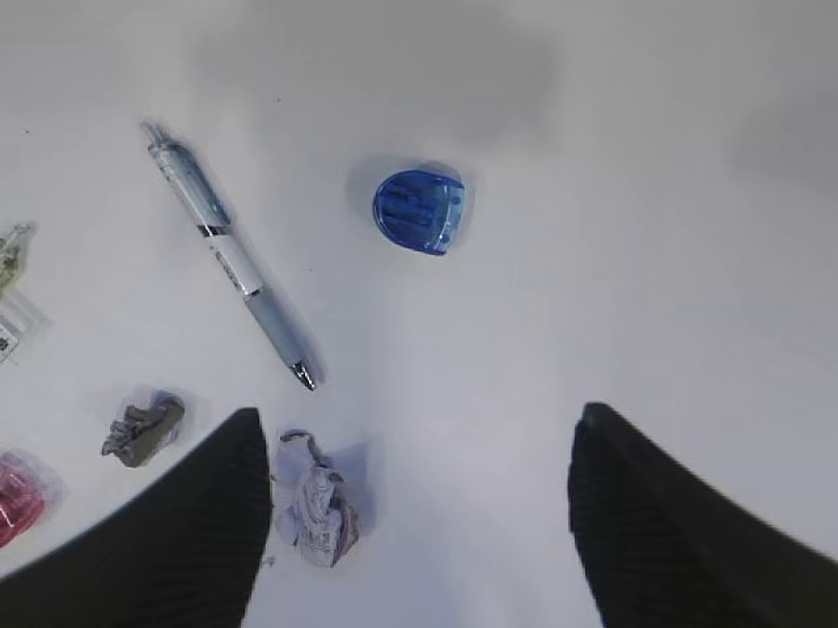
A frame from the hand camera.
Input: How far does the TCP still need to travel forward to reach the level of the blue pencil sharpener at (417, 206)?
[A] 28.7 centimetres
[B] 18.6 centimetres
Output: [B] 18.6 centimetres
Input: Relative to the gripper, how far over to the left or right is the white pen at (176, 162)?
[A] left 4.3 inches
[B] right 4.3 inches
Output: [A] left 4.3 inches
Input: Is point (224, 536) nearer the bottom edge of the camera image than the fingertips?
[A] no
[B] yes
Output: [B] yes
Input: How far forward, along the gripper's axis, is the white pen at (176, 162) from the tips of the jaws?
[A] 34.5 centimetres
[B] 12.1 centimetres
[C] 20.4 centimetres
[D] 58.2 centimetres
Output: [C] 20.4 centimetres
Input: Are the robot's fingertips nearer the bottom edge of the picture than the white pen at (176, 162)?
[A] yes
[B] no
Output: [A] yes
